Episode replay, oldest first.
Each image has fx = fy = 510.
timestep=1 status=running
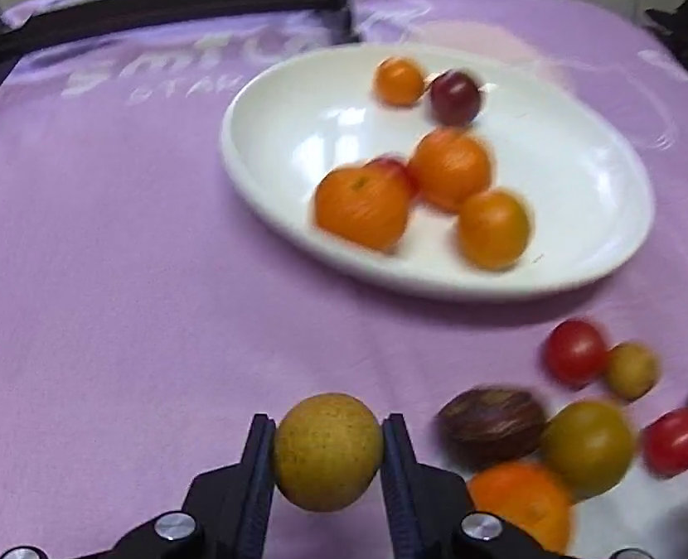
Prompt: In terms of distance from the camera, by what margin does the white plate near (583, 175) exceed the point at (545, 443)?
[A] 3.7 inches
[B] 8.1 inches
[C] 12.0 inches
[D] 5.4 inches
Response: D

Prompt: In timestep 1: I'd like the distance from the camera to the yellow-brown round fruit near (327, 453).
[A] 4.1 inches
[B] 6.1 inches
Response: A

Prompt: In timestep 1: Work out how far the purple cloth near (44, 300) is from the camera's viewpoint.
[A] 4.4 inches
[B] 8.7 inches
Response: B

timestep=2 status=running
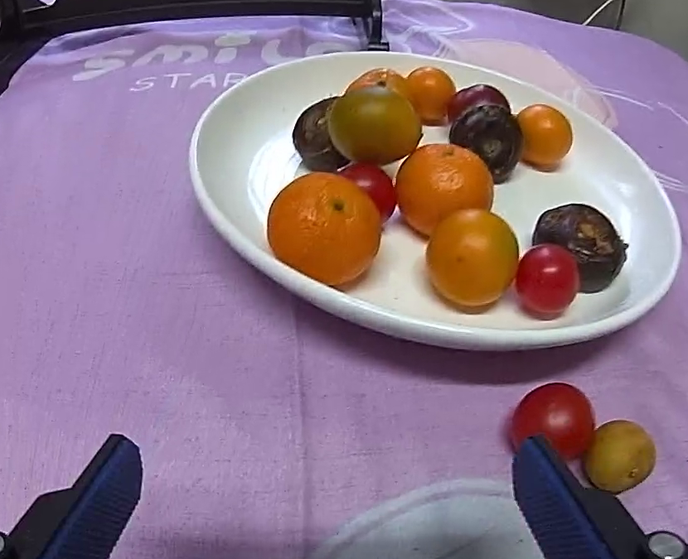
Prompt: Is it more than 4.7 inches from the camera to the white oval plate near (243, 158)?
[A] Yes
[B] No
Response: A

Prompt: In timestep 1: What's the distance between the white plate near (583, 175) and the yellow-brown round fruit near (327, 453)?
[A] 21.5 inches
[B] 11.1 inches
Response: B

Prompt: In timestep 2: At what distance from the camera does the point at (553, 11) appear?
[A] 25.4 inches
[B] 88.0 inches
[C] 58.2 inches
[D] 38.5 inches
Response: D

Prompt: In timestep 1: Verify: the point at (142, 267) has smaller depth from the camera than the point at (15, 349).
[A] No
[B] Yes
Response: A

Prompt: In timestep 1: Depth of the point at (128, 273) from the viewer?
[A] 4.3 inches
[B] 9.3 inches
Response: B

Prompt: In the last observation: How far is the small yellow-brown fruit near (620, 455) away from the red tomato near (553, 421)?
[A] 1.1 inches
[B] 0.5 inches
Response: A

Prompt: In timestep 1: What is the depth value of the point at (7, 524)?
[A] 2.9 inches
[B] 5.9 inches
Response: B

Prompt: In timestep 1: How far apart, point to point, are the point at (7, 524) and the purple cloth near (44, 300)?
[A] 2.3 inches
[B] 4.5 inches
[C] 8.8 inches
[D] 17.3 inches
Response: B

